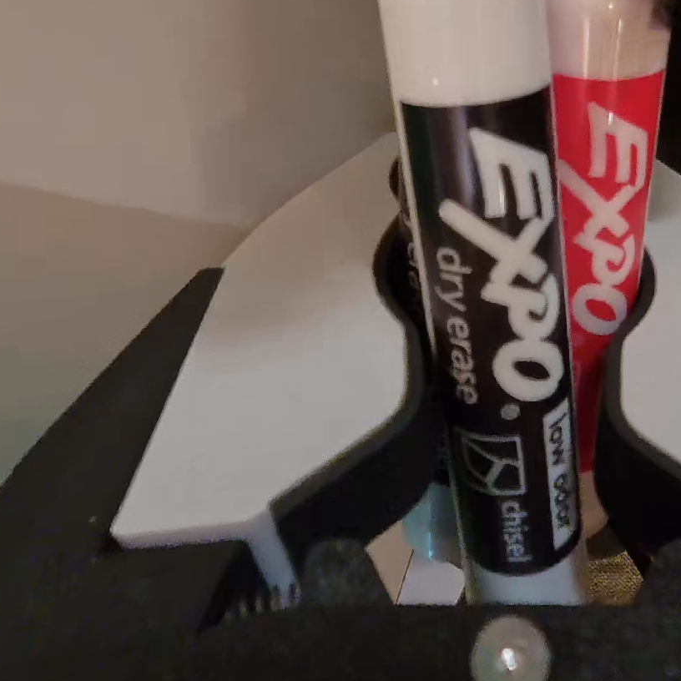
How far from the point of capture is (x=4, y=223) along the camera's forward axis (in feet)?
0.577

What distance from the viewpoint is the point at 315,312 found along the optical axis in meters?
0.092

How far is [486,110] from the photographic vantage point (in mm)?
63

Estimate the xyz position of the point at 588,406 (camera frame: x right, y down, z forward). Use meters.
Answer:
(0.037, 0.010, 0.098)

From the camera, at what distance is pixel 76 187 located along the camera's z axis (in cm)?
17.2

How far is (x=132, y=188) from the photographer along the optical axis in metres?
0.173

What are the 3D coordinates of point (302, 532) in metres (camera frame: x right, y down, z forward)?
(-0.002, 0.017, 0.073)

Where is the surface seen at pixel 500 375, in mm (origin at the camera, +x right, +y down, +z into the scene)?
(19, 4, 80)

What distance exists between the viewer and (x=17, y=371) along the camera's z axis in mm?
195

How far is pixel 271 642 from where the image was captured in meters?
0.060

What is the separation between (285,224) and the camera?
107 mm

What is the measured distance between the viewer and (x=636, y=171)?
0.074m
